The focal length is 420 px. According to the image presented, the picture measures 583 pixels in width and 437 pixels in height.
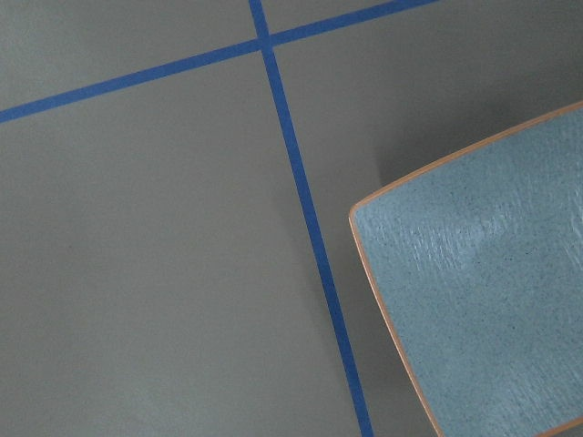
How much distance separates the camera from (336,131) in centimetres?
35.8

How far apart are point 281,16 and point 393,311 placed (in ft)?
0.84

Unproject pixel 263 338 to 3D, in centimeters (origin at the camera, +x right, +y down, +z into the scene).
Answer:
(-2.4, 10.2, 36.7)

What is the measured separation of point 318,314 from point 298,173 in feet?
0.40

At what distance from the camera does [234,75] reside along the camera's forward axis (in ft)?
1.18

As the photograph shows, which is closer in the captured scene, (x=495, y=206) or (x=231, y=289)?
(x=495, y=206)

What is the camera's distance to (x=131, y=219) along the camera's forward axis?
0.36 metres

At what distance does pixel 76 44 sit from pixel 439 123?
1.039 feet

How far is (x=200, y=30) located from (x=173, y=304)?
0.774 feet

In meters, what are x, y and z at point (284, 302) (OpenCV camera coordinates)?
(-0.006, 0.071, 0.365)

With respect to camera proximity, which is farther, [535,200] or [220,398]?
[220,398]

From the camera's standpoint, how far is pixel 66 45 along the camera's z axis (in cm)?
36.1

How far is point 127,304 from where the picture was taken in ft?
1.21

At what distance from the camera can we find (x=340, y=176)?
360 millimetres

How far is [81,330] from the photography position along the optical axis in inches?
14.60

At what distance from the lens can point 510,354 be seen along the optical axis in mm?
320

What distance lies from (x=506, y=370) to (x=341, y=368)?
129mm

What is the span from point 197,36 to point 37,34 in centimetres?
13.8

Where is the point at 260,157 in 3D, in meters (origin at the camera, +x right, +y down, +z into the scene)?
(-0.027, -0.054, 0.361)

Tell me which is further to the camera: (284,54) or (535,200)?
(284,54)

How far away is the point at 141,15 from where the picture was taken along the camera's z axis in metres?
0.36
